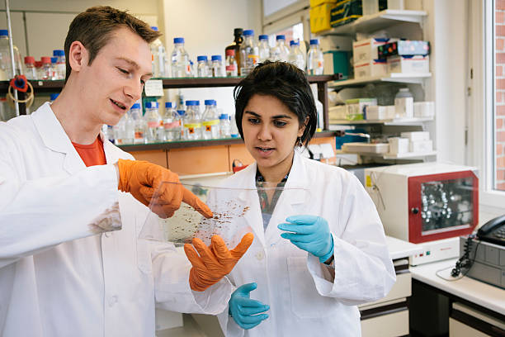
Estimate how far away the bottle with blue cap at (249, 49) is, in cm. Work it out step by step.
Opposite edges: (246, 29), (247, 74)
True span ≈ 26.6 cm
Span in pixels = sqrt((247 - 246)^2 + (74 - 29)^2) = 45 px
Focal length ≈ 420 px
Depth = focal length * true span / span in pixels = 420 * 26.6 / 45 = 248.3 cm
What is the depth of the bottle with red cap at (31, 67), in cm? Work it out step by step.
Opposite edges: (28, 56), (31, 79)
True span ≈ 12.3 cm
Span in pixels = sqrt((31 - 28)^2 + (79 - 56)^2) = 23 px
Depth = focal length * true span / span in pixels = 420 * 12.3 / 23 = 224.6 cm
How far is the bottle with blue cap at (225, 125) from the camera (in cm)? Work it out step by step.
Opposite edges: (224, 113), (225, 138)
True span ≈ 14.6 cm
Span in pixels = sqrt((225 - 224)^2 + (138 - 113)^2) = 25 px
Depth = focal length * true span / span in pixels = 420 * 14.6 / 25 = 245.3 cm
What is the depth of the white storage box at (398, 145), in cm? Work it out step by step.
Opposite edges: (388, 146), (409, 146)
True span ≈ 14.9 cm
Span in pixels = 409 - 388 = 21 px
Depth = focal length * true span / span in pixels = 420 * 14.9 / 21 = 298.0 cm
